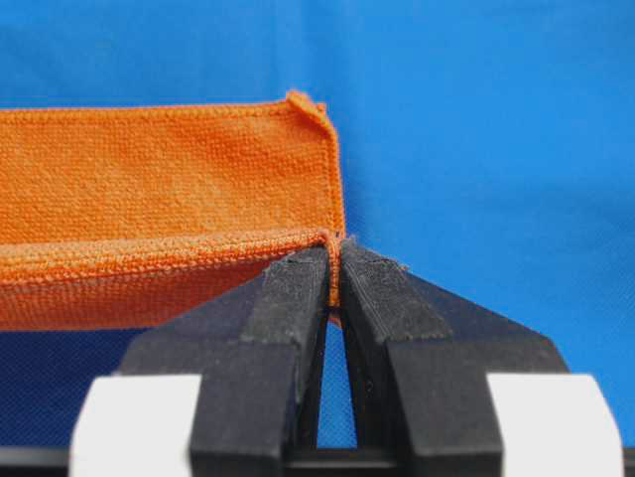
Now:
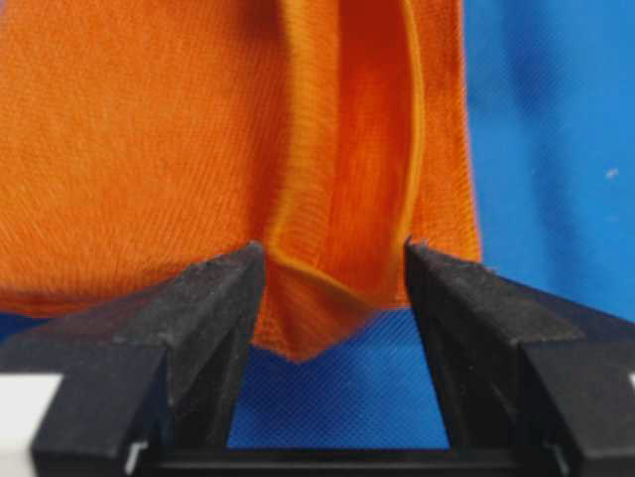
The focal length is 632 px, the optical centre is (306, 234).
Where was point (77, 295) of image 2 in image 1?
out of view
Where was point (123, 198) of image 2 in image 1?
out of view
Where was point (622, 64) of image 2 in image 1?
hidden
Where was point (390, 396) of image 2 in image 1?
out of view
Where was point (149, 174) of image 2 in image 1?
out of view
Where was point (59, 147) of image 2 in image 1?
out of view
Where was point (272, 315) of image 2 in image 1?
out of view
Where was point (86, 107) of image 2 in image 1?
out of view
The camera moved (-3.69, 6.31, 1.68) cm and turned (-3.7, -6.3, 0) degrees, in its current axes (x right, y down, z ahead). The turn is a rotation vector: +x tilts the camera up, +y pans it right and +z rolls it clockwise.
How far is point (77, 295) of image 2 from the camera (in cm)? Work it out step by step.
Same point in image 1: out of view, so can't triangulate
Depth ≈ 18.4 cm
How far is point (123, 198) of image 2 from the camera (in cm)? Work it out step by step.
Same point in image 1: out of view, so can't triangulate
Depth ≈ 19.2 cm
